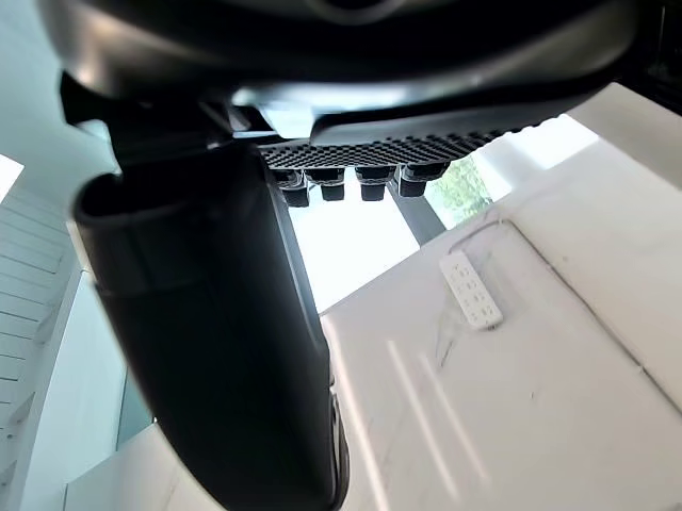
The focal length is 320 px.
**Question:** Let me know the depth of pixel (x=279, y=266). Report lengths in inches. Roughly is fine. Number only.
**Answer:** 2

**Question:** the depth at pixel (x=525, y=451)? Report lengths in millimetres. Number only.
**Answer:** 624

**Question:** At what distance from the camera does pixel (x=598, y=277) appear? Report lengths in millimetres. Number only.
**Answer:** 601

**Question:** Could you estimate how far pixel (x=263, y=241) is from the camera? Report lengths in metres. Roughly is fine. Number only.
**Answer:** 0.05

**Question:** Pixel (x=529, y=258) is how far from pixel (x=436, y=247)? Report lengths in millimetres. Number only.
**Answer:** 243

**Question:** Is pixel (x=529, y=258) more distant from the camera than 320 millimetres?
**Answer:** yes

